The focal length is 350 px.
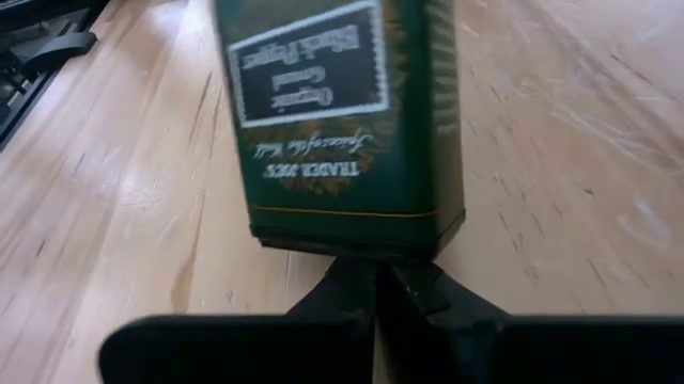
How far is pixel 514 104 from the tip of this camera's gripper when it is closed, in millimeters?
65

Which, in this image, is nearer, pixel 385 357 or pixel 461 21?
pixel 385 357

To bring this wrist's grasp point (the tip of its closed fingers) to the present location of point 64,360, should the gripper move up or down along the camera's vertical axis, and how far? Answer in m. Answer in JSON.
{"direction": "down", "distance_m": 0.026}

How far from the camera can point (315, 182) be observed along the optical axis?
7.4 cm

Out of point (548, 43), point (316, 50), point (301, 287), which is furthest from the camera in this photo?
point (548, 43)

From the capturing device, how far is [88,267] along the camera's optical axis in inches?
4.17

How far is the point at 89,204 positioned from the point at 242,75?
89 millimetres

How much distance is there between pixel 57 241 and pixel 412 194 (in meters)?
0.121

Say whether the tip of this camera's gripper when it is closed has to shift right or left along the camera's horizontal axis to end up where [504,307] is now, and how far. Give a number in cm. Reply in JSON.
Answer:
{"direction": "right", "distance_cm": 2.5}

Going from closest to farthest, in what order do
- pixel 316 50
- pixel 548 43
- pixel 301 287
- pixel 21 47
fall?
1. pixel 316 50
2. pixel 301 287
3. pixel 548 43
4. pixel 21 47

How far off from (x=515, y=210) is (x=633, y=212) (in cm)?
2.5

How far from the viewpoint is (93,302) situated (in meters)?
0.098

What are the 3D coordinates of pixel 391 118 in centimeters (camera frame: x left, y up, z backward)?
(-1.0, 1.4, -6.7)

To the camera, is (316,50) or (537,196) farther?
(537,196)

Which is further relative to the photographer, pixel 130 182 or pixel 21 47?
pixel 21 47

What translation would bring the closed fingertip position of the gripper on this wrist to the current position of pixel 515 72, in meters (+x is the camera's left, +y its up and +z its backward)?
(-0.050, 0.060, -0.010)

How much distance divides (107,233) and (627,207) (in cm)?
14.8

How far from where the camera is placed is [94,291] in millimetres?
100

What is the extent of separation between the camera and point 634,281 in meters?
0.073

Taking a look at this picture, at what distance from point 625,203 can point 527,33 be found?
78 mm

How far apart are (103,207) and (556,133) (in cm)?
14.9

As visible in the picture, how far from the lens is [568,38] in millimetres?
122

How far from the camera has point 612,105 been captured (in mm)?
101

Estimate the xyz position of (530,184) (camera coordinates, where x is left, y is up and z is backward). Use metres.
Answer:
(-0.051, 0.002, -0.093)

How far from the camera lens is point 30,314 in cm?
10.1

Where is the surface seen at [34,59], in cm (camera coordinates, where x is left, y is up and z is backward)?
(19.8, 8.6, -22.4)

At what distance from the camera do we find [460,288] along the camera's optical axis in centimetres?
6.8
